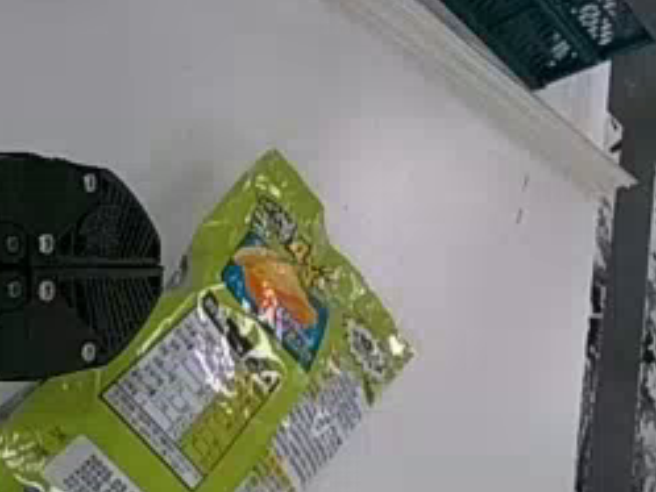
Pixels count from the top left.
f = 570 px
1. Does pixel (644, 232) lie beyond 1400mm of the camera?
Yes
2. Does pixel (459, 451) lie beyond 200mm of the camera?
Yes
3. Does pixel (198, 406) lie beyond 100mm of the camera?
Yes
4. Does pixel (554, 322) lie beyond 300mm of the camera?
Yes
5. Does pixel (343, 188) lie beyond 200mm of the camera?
Yes
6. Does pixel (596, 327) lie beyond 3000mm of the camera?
No
